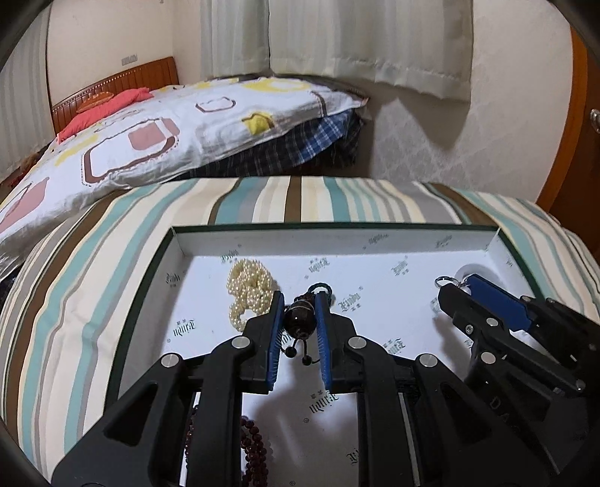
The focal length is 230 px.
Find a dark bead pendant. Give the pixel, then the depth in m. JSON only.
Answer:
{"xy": [300, 317], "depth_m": 0.105}

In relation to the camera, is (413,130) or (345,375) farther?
(413,130)

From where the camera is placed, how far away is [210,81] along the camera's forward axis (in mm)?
1116

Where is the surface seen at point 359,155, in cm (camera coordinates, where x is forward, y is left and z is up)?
(91.1, -25.0, 36.6)

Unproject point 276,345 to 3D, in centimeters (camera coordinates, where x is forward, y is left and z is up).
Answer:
(7.8, 0.9, -3.8)

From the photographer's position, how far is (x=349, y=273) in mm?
184

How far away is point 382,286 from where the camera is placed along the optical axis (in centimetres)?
17.5

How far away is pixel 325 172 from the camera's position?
101.1 centimetres

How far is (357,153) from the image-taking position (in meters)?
0.908

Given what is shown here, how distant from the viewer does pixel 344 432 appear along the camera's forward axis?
0.098 m

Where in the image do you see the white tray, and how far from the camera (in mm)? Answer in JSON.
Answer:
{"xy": [337, 244], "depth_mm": 190}

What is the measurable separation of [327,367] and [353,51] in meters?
0.839

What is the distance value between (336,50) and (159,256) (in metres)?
0.800

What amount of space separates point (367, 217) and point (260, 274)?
0.130 m

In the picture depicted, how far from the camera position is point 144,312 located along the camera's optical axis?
0.423ft

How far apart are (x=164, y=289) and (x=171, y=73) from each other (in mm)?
2576

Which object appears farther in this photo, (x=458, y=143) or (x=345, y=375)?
(x=458, y=143)

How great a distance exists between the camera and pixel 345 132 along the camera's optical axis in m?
0.655

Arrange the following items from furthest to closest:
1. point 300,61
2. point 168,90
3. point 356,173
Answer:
point 168,90 > point 356,173 > point 300,61
